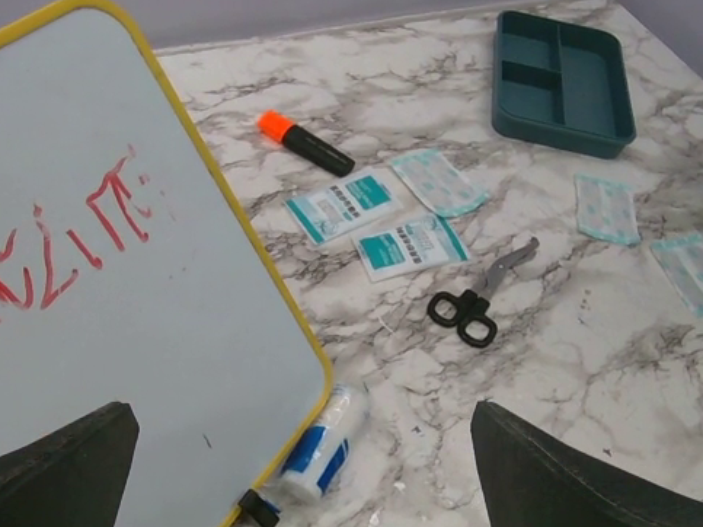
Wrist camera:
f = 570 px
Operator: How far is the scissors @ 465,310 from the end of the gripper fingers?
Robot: about 36.6 cm
